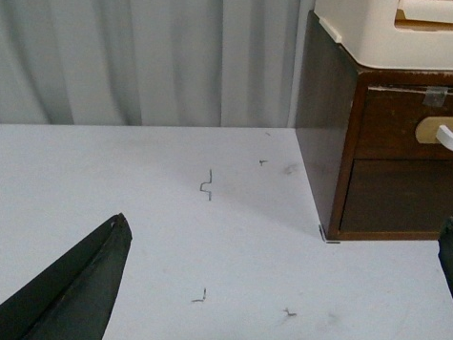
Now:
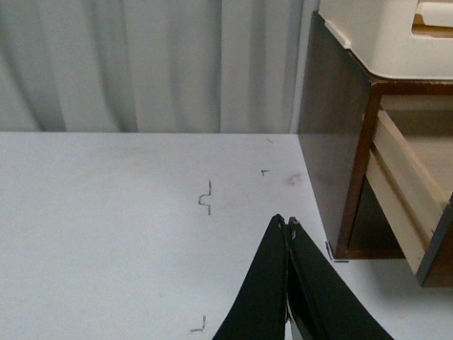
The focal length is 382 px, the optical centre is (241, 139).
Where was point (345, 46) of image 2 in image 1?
[337, 40]
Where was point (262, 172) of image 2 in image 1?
[260, 162]
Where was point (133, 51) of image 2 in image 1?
[139, 47]
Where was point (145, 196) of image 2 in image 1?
[149, 183]
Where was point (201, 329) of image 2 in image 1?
[202, 299]
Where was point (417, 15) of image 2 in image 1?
[399, 10]
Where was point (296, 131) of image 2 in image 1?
[293, 125]
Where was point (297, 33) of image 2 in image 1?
[294, 31]
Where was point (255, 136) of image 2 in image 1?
[254, 130]
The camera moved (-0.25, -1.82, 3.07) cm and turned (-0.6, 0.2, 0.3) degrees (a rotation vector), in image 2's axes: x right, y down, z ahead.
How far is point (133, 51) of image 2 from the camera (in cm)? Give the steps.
In image 1: (139, 47)
Lens distortion: small
With the camera's turn undone = (139, 47) rotated by (0.6, -0.2, -0.3) degrees = (137, 43)
Parallax in y = 43 - 51 = -8 px, too small to triangulate
Estimated depth: about 57.2 cm
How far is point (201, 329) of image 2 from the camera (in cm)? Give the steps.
In image 1: (202, 299)
Lens distortion: small
With the camera's turn undone = (202, 299) rotated by (0.6, -0.2, -0.3) degrees = (202, 295)
Parallax in y = 295 - 329 = -34 px
Pixels from centre = 295 - 139 = 156 px
Depth = (focal length * move down - pixels from centre * move ahead) / parallax = (382 * (-1.82) - 156 * 3.07) / (-34) = (-695.24 - 478.92) / (-34) = -1174.16 / (-34) = 34.5 cm
